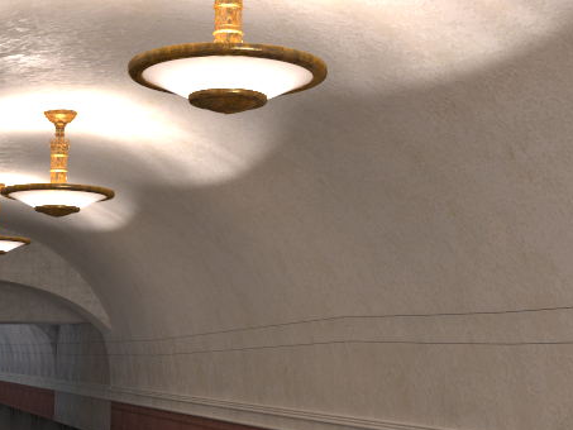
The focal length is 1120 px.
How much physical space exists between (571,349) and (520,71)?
84.7 inches

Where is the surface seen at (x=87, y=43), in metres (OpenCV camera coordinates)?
(-1.39, -1.20, 7.83)

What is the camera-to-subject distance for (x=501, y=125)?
695 cm

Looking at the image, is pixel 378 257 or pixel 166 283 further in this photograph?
pixel 166 283

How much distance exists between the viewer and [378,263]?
9.65 meters

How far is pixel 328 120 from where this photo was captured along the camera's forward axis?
8.45 metres

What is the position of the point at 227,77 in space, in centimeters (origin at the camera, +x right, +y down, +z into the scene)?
(-29, -66, 539)

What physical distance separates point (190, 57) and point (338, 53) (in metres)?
2.22

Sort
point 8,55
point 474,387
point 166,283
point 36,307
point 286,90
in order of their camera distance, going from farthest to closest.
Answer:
point 36,307 > point 166,283 > point 474,387 > point 8,55 > point 286,90

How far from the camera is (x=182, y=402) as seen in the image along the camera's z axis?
16246mm

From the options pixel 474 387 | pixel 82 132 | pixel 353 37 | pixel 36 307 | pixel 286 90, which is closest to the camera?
pixel 286 90

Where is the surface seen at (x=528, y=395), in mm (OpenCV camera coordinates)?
(1731, 1287, 8076)

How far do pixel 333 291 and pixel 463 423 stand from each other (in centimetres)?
224

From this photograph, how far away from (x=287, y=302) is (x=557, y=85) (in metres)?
6.11

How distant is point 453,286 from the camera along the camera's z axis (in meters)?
8.68

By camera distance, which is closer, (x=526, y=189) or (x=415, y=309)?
(x=526, y=189)

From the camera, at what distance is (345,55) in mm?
7278

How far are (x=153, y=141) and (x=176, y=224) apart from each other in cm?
265

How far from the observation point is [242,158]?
10.2 metres

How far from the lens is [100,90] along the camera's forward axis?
9.35 meters

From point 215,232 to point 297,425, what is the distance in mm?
2294

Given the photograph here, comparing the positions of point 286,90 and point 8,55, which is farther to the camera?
point 8,55

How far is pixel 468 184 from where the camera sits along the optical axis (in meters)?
7.75
